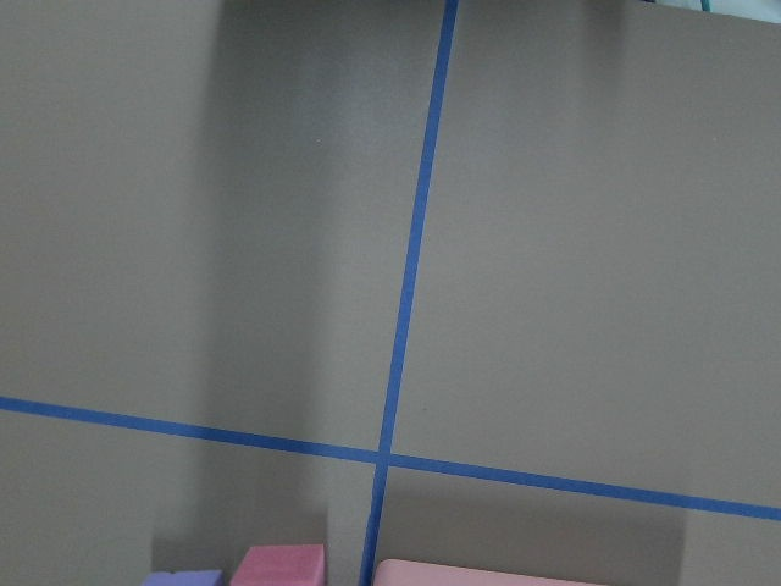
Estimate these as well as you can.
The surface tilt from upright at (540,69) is 90°.
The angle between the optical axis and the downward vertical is 1°.
